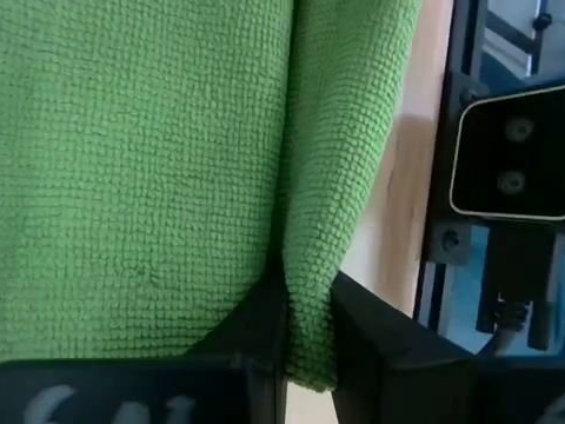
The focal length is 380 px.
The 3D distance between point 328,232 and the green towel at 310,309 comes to 19 mm.
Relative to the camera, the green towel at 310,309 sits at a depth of 87 mm.
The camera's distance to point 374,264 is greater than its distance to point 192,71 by 45 mm.
